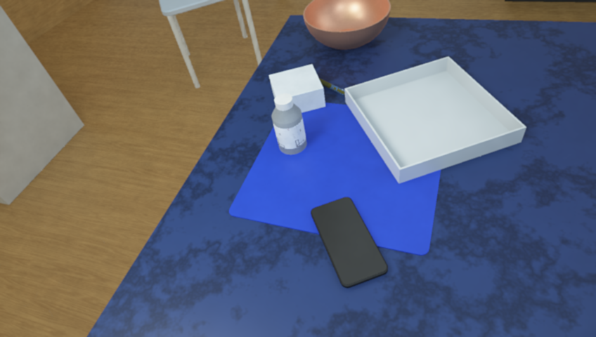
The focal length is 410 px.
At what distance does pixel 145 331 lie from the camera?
0.557 m

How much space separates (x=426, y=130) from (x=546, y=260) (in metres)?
0.285

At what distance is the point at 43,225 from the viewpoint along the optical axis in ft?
5.817

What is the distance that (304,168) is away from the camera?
715 millimetres

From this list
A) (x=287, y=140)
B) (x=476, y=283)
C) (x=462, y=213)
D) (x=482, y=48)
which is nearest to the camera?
(x=476, y=283)

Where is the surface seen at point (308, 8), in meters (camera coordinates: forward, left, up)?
(0.967, -0.026, 0.380)

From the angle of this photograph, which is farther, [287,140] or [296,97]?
[296,97]

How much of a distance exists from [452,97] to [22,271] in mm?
1714

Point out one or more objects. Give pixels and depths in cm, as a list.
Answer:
- bowl (346, 20): 101.4 cm
- box (300, 87): 79.7 cm
- phone (348, 242): 59.3 cm
- bottle (288, 125): 69.0 cm

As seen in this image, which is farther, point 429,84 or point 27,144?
point 27,144

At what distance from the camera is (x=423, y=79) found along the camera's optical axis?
2.719 feet

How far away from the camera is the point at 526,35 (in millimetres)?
889

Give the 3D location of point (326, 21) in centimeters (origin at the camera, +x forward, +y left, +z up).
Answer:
(100.7, -7.0, 36.3)

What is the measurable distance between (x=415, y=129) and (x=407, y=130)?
1.5 centimetres

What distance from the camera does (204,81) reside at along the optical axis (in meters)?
2.342

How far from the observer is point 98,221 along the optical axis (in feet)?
5.714

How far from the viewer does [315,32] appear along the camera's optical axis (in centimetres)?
90.0

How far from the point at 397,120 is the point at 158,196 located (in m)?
1.320
